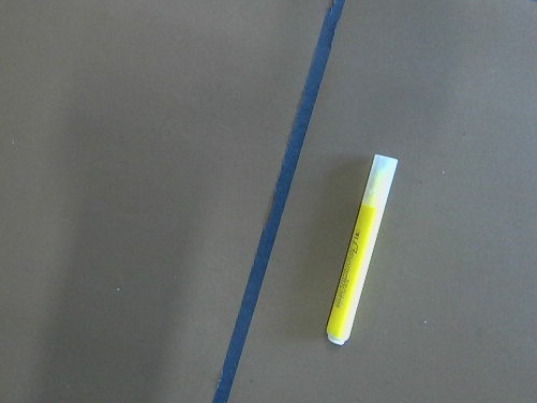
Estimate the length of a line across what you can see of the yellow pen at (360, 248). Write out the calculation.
True span: about 13.1 cm
Edges: (335, 342), (386, 156)
Apparent span = sqrt((386 - 335)^2 + (342 - 156)^2) = 193 px
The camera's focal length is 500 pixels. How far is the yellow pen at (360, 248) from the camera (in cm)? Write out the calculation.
Distance = focal length * true span / apparent span = 500 * 13.1 / 193 = 33.9 cm
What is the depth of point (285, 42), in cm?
34.7
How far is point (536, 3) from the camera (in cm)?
33.5
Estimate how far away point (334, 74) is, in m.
0.34
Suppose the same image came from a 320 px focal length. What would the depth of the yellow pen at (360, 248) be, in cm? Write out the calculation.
Distance = focal length * true span / apparent span = 320 * 13.1 / 193 = 21.7 cm
